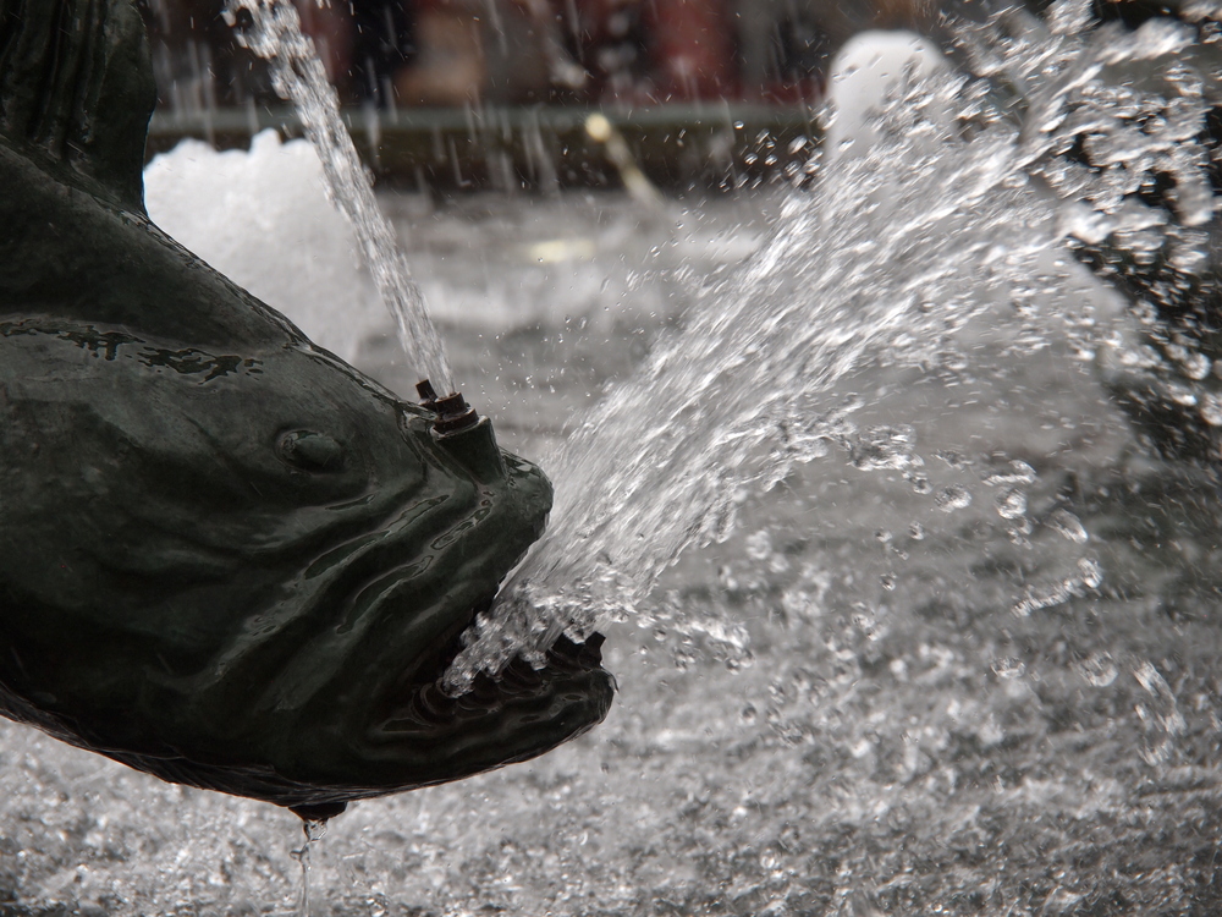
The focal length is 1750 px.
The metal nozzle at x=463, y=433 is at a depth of 98.2 centimeters.
